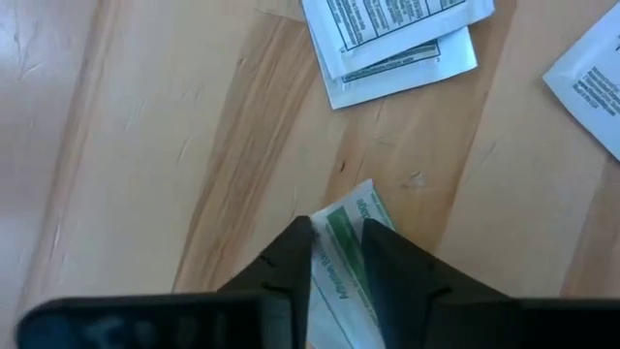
<question>How far away does pixel [478, 208] sit from the point where this was shot, in m? Format: JSON</question>
<answer>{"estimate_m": 0.106}</answer>
<question>How far from the camera would you say the greenish-white strip packet located at [360, 199] is, in m? Format: JSON</question>
<answer>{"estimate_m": 0.109}</answer>
<question>Checking: how far is pixel [358, 158] from my camera right now, in m? Format: JSON</question>
<answer>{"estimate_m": 0.109}</answer>
<question>distance the greenish-white strip packet located at [360, 199] and pixel [477, 162]
(Unit: m) Format: JSON</question>
<answer>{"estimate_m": 0.041}</answer>
<question>From this vantage point, how far off is pixel [508, 33], in m? Format: JSON</question>
<answer>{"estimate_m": 0.103}</answer>
<question>What's the distance to pixel [201, 110] from the camera position, in m? Format: JSON</question>
<answer>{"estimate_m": 0.112}</answer>
<question>Work out how far pixel [201, 110] is from pixel [358, 158]. (Unit: m) Format: JSON</question>
<answer>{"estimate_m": 0.058}</answer>
